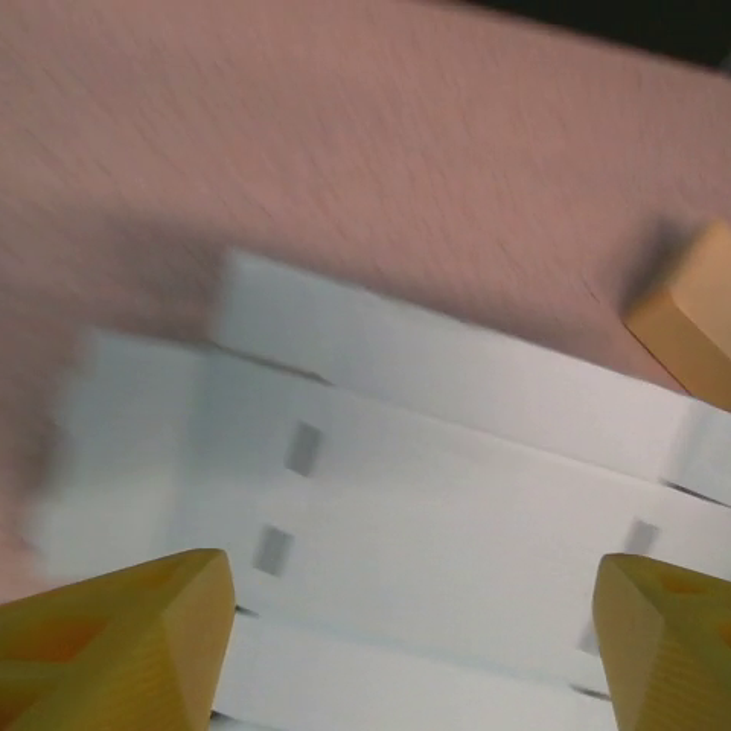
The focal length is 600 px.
**How close are the fingertips to the tan box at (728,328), distance-wise? Answer in a sentence.**
The tan box sits 36 centimeters from the gripper's fingertips.

